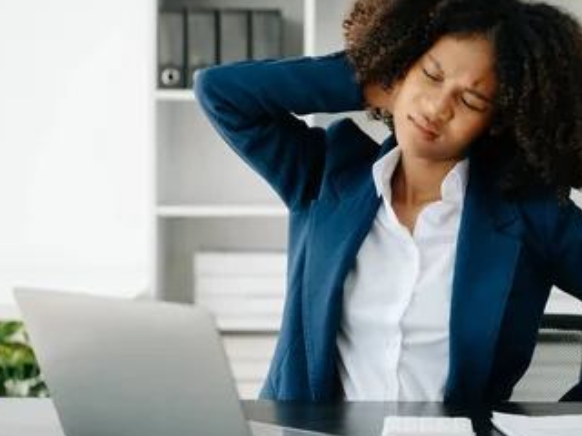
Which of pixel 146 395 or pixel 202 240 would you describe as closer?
pixel 146 395

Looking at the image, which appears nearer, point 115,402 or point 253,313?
point 115,402

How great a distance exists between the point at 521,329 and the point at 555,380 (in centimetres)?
30

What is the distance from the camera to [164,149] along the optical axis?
4146 mm

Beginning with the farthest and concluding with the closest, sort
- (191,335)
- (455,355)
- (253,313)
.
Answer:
(253,313) → (455,355) → (191,335)

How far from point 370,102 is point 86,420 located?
2.74ft

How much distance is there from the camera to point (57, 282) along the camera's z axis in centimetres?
402

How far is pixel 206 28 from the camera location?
12.9ft

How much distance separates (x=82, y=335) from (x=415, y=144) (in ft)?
2.34

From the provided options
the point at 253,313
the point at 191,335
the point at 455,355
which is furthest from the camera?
the point at 253,313

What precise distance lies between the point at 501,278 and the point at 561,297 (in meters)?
1.90

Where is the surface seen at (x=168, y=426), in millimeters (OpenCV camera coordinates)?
(-137, 232, 1549)

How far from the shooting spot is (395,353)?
84.2 inches

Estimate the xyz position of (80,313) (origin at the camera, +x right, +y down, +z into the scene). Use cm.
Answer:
(-24, 11, 159)

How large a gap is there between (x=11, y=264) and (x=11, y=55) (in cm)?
64

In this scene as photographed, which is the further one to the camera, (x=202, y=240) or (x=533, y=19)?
(x=202, y=240)

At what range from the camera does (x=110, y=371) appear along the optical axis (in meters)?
1.58

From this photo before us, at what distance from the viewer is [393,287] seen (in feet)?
7.17

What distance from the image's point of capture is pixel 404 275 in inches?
86.4

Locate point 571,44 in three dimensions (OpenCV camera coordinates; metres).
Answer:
(0.44, -0.27, 2.15)

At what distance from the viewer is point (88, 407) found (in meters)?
1.63

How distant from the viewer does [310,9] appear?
3927mm

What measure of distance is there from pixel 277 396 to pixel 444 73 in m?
0.58
